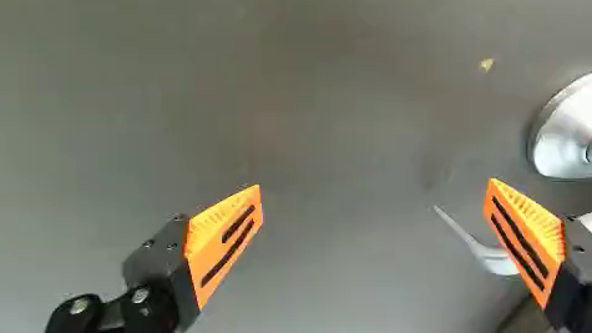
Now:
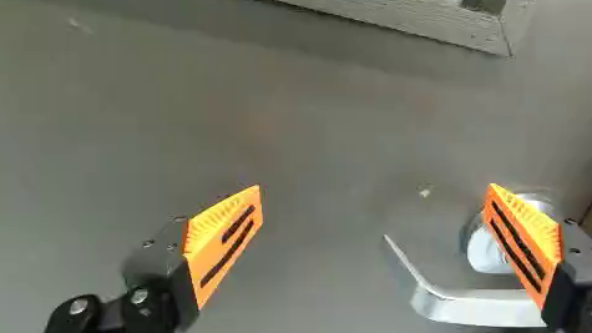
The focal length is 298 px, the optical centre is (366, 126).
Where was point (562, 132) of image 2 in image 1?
out of view
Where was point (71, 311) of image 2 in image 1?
on the gripper
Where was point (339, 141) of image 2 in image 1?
out of view
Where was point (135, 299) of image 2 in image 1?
on the gripper
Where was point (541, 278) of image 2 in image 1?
on the gripper
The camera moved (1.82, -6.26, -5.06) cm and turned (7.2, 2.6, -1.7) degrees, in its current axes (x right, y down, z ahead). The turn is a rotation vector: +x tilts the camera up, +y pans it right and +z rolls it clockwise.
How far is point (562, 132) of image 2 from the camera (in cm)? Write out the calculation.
Match in image 1: out of view, so can't triangulate
Depth ≈ 22.4 cm
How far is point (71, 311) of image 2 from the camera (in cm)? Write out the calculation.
Match in image 1: it moves with the camera, so can't triangulate
Depth ≈ 9.7 cm
